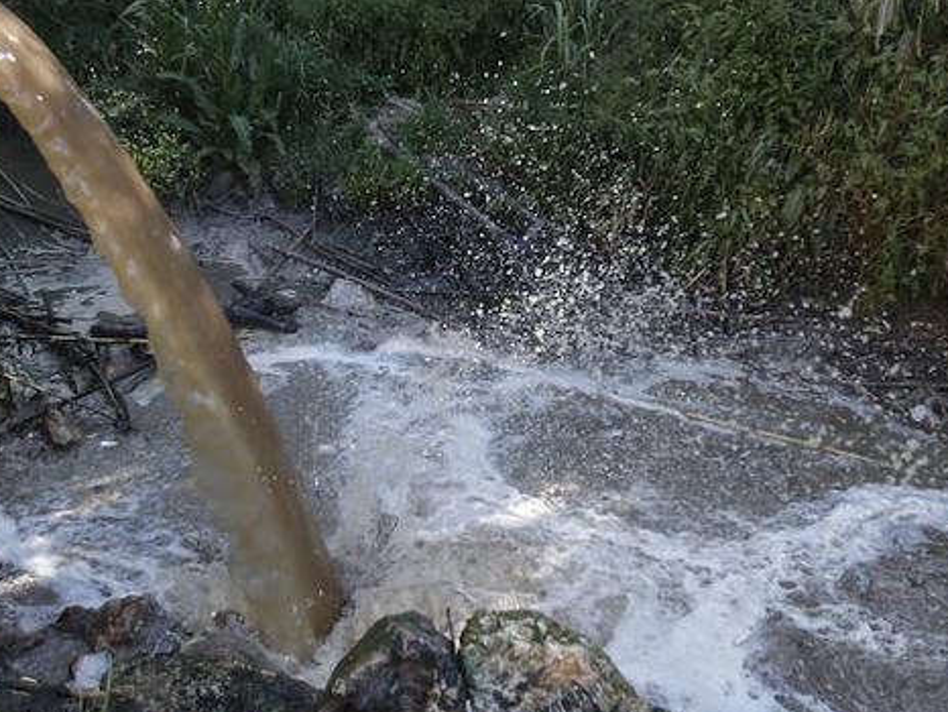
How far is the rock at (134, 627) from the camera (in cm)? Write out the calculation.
Edge pixels: (90, 626), (179, 626)
Actual span ≈ 20.2 cm
Span in pixels = 179 - 90 = 89 px
Focal length ≈ 1370 px
Distance = focal length × actual span / span in pixels = 1370 × 20.2 / 89 = 310.9 cm
